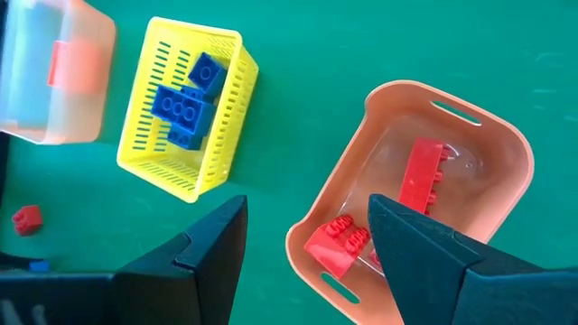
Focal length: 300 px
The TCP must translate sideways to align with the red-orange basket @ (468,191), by 126 mm right.
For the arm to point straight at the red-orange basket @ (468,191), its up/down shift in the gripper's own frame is 42 mm down.
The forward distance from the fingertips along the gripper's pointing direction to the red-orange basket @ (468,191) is 103 mm.
